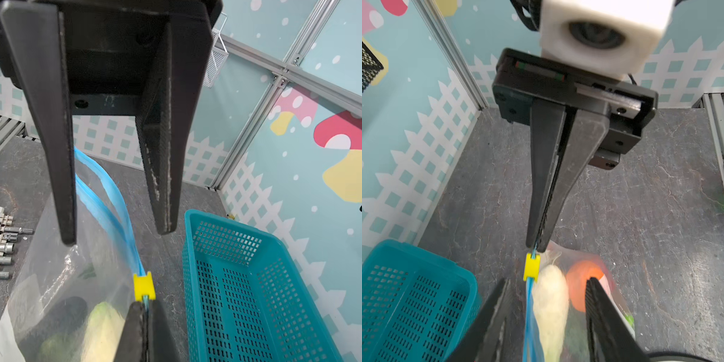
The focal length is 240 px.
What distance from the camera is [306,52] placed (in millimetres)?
745

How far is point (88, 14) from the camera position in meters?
0.087

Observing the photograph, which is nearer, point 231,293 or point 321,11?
point 231,293

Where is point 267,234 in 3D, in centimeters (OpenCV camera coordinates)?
(20.8, 12.5, 62.8)

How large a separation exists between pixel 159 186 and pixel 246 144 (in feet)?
2.666

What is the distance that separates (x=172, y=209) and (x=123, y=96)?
2.77 inches

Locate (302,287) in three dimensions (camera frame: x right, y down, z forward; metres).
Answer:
(0.244, 0.205, 0.534)

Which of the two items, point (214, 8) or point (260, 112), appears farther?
point (260, 112)

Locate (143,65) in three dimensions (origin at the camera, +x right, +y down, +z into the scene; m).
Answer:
(-0.020, -0.055, 0.121)

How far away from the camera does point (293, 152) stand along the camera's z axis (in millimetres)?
696

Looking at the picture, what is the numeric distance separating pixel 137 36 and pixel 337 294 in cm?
57.7

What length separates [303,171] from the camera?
2.146ft

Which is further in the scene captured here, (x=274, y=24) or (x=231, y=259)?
(x=274, y=24)

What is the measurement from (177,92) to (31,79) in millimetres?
54

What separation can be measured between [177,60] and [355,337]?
1.841 ft

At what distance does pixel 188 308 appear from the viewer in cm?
45.2

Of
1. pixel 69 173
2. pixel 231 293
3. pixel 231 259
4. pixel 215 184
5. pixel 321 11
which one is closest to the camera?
pixel 69 173

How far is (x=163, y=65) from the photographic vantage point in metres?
0.103

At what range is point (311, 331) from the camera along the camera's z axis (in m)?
0.483

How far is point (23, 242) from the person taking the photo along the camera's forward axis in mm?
430

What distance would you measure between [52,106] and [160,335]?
7.9 centimetres

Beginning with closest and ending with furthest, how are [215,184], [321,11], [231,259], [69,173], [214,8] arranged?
[69,173] → [214,8] → [231,259] → [321,11] → [215,184]

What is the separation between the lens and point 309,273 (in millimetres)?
570
